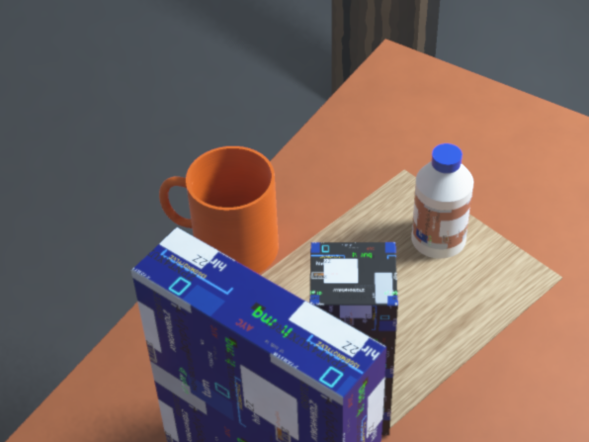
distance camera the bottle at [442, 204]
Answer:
45.6 inches
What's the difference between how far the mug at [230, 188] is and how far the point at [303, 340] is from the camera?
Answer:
16.9 inches
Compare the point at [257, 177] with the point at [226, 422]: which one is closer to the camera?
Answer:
The point at [226, 422]
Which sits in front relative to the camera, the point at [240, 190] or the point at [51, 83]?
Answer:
The point at [240, 190]
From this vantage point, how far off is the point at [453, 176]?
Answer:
45.3 inches
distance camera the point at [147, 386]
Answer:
44.2 inches
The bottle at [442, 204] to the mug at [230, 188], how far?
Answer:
9.1 inches
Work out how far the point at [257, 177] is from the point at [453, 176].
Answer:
8.2 inches
